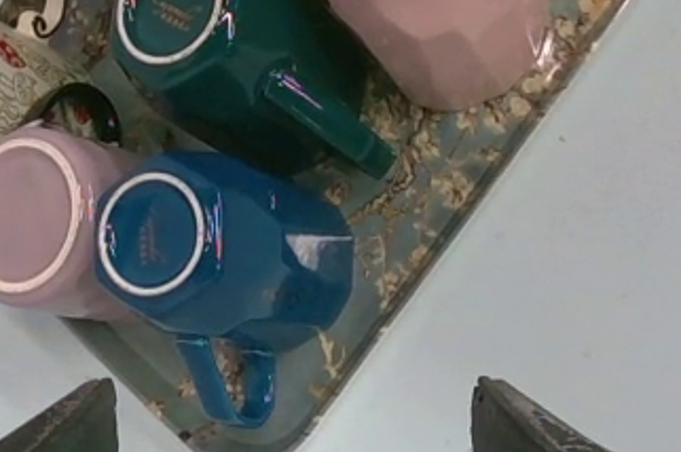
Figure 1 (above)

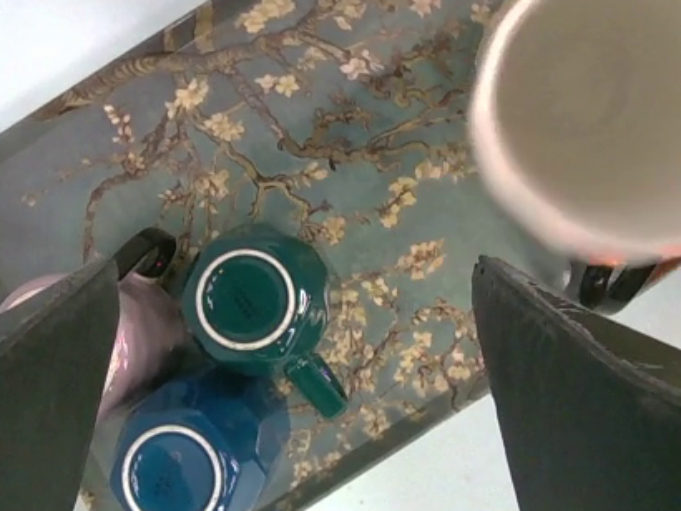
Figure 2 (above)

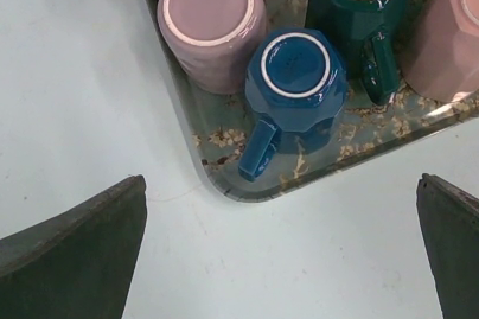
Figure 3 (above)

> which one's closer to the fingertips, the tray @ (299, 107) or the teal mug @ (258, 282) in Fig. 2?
The teal mug.
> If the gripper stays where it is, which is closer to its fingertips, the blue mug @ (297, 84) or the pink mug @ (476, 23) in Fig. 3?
The blue mug.
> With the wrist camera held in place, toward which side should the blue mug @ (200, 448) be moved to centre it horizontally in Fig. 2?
Right.
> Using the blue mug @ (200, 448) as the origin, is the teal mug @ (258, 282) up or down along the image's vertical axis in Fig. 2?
Up.
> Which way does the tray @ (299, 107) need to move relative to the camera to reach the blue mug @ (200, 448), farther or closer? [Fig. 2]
Closer.
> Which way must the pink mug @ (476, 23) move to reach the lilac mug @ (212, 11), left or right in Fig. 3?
Left.
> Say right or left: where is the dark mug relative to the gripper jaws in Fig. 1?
Left.
